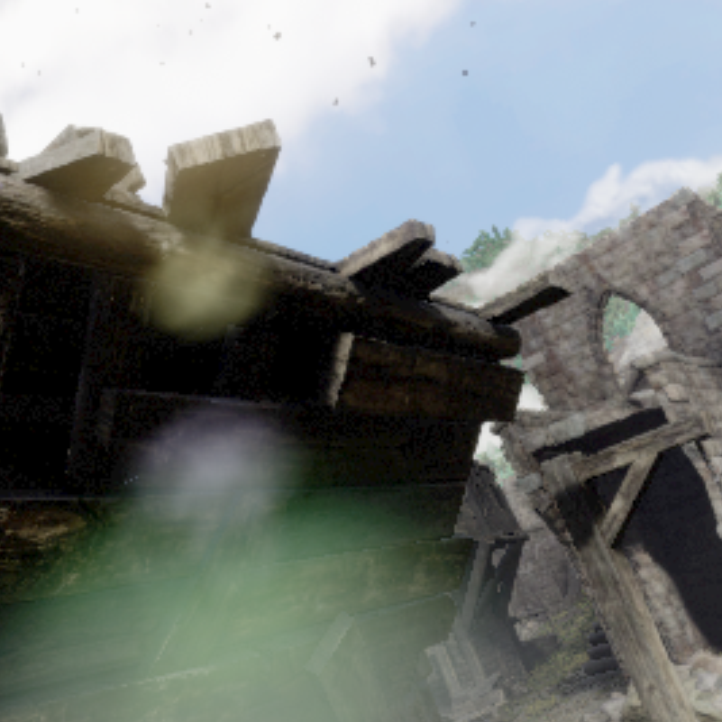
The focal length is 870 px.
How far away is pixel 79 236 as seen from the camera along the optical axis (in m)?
3.44

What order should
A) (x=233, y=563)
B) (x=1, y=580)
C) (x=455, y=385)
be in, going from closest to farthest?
(x=1, y=580) → (x=233, y=563) → (x=455, y=385)

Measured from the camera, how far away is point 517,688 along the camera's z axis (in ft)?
97.6

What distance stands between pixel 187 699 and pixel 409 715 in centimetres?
314

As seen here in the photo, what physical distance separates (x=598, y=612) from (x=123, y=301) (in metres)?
18.9

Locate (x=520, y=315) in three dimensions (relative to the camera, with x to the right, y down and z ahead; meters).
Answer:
(1.18, -0.36, 7.17)

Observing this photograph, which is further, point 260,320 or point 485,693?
point 485,693

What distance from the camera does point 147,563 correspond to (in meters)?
4.29

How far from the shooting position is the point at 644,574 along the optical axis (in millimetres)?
23006

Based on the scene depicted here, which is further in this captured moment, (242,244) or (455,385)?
(455,385)

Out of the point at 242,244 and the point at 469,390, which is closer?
the point at 242,244

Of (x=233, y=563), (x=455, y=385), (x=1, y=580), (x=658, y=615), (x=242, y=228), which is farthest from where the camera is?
(x=658, y=615)

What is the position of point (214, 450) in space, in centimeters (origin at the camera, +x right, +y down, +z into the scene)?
(-80, 48, 451)

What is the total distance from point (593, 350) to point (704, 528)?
5.48m

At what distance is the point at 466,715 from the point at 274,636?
2072 centimetres

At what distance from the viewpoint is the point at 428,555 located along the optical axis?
23.3 ft

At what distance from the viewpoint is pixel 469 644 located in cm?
3003

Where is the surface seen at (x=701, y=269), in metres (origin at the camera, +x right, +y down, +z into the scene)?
(8.57, -2.38, 24.65)

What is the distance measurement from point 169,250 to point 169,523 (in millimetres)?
1442

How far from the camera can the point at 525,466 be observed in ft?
68.4

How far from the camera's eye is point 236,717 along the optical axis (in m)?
5.16

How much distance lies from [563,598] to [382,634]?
164 feet

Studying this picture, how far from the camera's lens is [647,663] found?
8.11 meters
